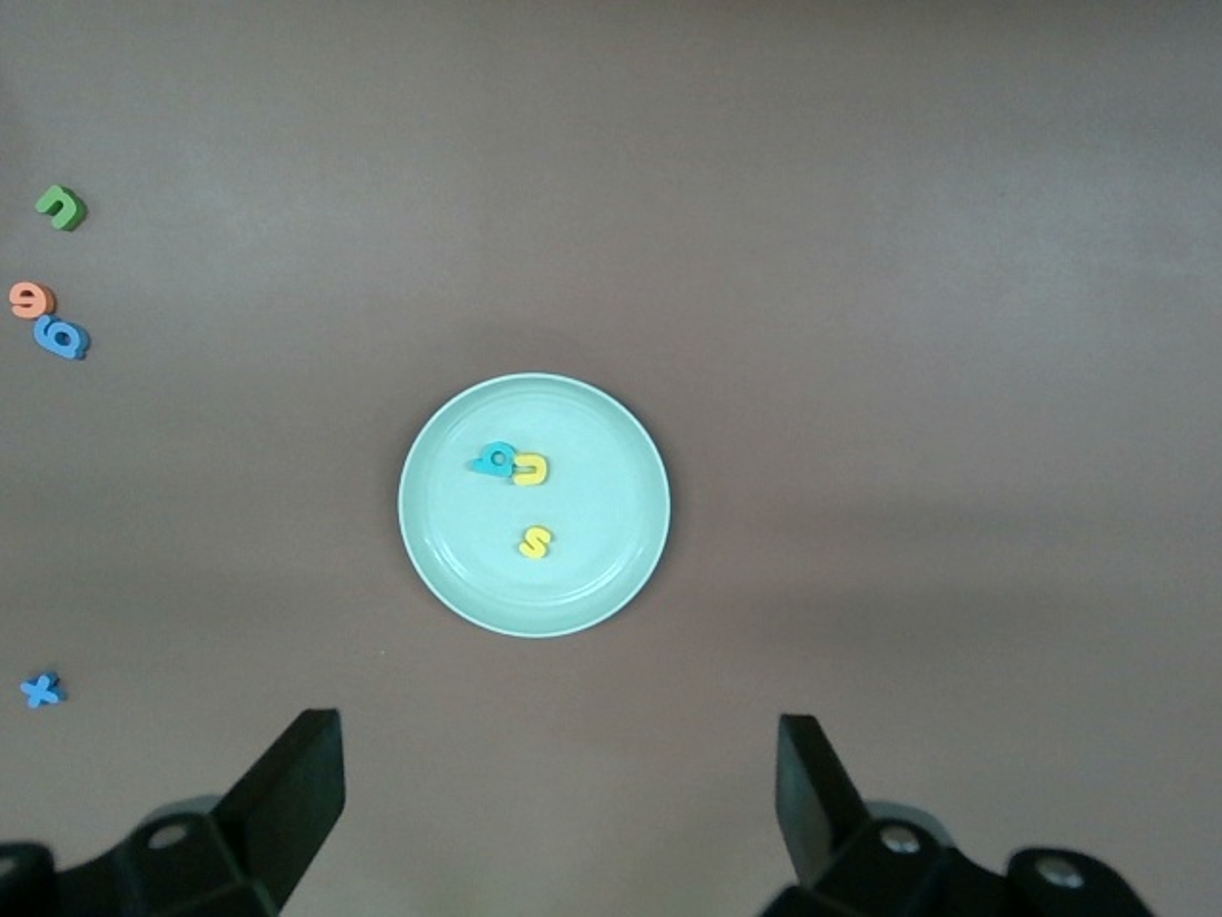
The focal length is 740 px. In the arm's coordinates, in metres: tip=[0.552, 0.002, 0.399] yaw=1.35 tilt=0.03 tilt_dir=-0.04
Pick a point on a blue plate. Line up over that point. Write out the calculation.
Blue plate: pixel (600, 501)
Spot straight below the gripper: (593, 464)
Gap right in the image: about 0.004 m
Gap up in the image: about -0.029 m
Image right, in the arm's axes = (cos(yaw), sin(yaw)) = (cos(1.35), sin(1.35)) = (0.219, 0.976)
Image up, in the arm's axes = (-sin(yaw), cos(yaw)) = (-0.976, 0.219)
Move = gap right * image right + gap up * image up = 0.004 * (0.219, 0.976) + (-0.029) * (-0.976, 0.219) = (0.029, -0.002) m
Target = tip + move = (0.552, 0.002) + (0.029, -0.002) = (0.581, 0.000) m
Distance to move = sqrt(0.029^2 + (-0.002)^2) = 0.029 m
Already lined up (within 0.02 m)? 0.029 >= 0.02, so no
